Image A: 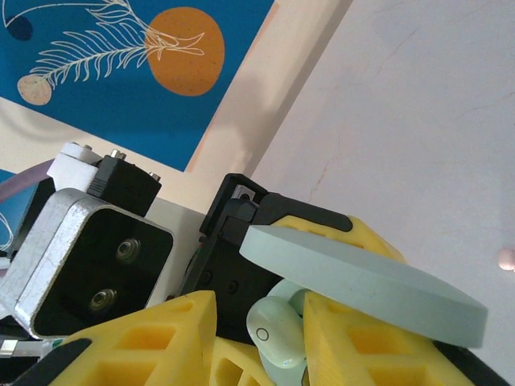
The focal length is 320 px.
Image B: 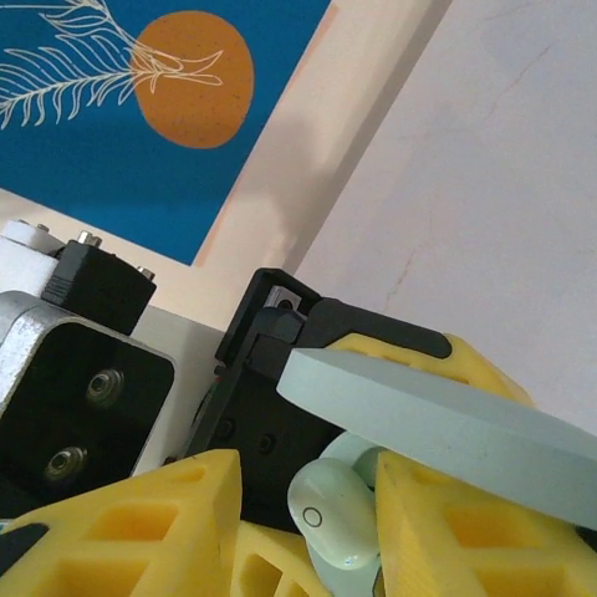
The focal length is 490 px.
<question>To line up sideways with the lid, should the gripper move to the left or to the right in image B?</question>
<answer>right</answer>
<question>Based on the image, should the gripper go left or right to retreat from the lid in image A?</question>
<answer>left</answer>
